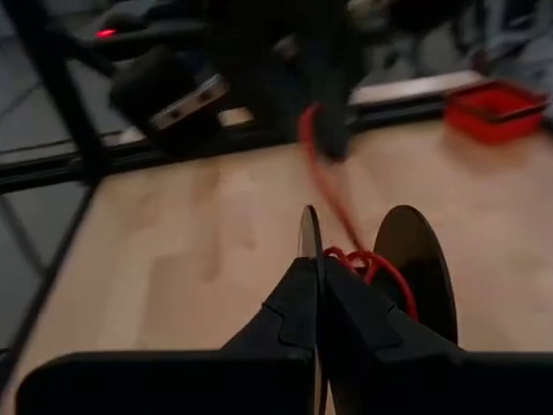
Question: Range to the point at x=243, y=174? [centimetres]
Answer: The camera is 58.5 centimetres from the point at x=243, y=174.

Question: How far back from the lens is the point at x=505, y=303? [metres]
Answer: 0.353 metres, roughly.

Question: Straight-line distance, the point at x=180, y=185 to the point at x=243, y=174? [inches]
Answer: ~4.0 inches

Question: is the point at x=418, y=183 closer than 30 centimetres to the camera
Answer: No

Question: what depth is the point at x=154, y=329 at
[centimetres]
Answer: Its depth is about 38.0 centimetres.

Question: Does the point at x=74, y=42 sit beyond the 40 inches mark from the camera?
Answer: No

